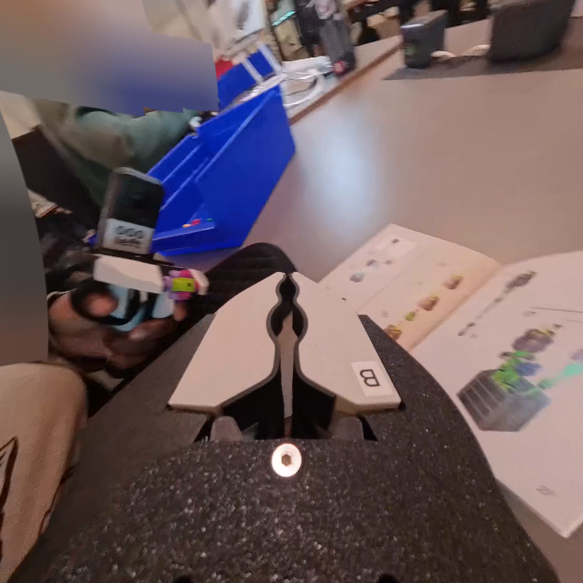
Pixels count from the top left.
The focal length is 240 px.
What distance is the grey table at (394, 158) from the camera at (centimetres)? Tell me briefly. The z-distance from the camera to the grey table at (394, 158) is 31.6 centimetres.
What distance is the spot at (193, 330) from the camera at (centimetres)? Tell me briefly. The z-distance from the camera to the spot at (193, 330) is 8.8 centimetres.
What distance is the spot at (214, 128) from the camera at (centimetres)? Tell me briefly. The z-distance from the camera to the spot at (214, 128) is 49.1 centimetres.
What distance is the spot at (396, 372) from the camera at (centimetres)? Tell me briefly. The z-distance from the camera to the spot at (396, 372) is 7.3 centimetres.
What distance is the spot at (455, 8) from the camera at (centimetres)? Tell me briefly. The z-distance from the camera to the spot at (455, 8) is 161.8 centimetres.
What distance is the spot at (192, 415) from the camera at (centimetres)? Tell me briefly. The z-distance from the camera to the spot at (192, 415) is 6.2 centimetres.
